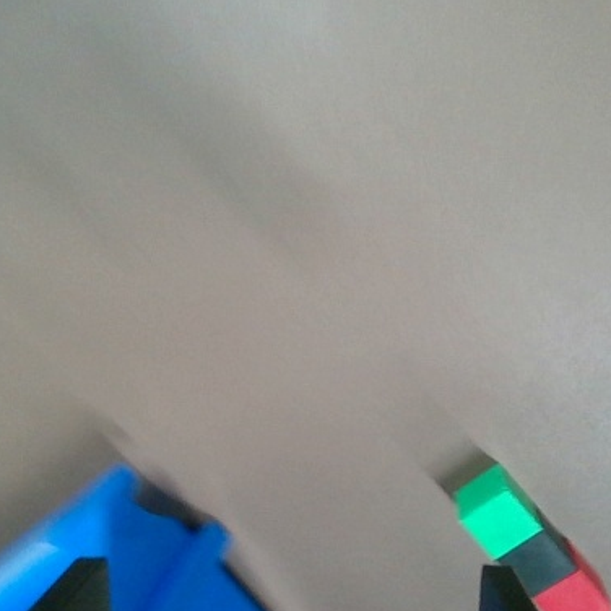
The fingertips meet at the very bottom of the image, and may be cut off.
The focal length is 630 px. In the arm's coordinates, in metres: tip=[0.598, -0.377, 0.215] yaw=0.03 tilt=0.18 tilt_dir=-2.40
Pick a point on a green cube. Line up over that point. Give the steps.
Green cube: at (498, 514)
Going straight down, the gripper lands at: (366, 395)
Gap right in the image ≈ 0.074 m
Gap up in the image ≈ -0.055 m
Image right, in the arm's axes = (cos(yaw), sin(yaw)) = (cos(0.03), sin(0.03)) = (1.000, 0.030)
Image up, in the arm's axes = (-sin(yaw), cos(yaw)) = (-0.030, 1.000)
Move = gap right × image right + gap up × image up = 0.074 × (1.000, 0.030) + (-0.055) × (-0.030, 1.000) = (0.076, -0.053) m
New position = tip + move = (0.598, -0.377) + (0.076, -0.053) = (0.674, -0.430) m
Distance to move = √(0.076² + (-0.053)²) = 0.093 m
Lined up to begin with (within 0.02 m)? 0.093 ≥ 0.02, so no
